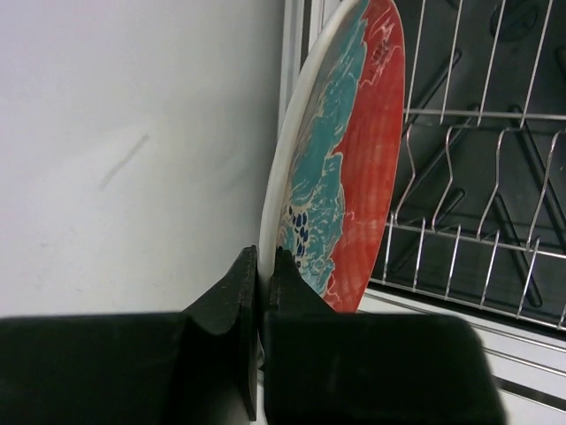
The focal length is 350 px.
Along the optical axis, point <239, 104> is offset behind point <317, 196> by 279 mm.
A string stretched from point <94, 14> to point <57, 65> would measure 56 mm.
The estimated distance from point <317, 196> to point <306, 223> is 17 mm.
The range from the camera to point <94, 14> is 291 mm.
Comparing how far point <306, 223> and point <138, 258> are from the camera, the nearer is point <306, 223>.
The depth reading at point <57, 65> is 274 mm.
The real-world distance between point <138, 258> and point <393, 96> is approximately 308 mm.
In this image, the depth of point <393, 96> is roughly 228 mm.
